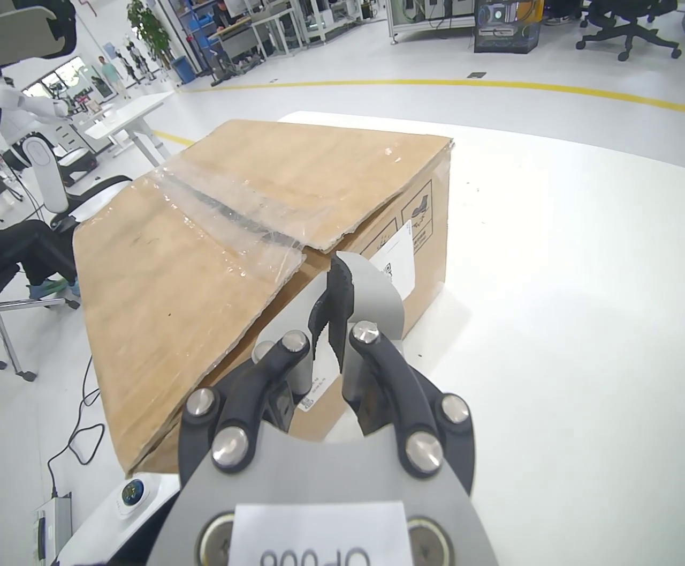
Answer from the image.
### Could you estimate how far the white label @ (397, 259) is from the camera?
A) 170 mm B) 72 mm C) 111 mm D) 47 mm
A

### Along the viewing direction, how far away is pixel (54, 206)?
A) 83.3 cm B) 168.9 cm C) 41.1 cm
B

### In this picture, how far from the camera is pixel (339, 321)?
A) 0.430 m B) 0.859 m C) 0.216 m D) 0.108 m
D

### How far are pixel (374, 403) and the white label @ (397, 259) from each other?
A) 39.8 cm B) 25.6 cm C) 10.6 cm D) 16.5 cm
C

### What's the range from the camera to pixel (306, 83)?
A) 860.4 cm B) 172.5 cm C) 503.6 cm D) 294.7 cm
D

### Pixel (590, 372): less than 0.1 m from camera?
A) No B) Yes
A

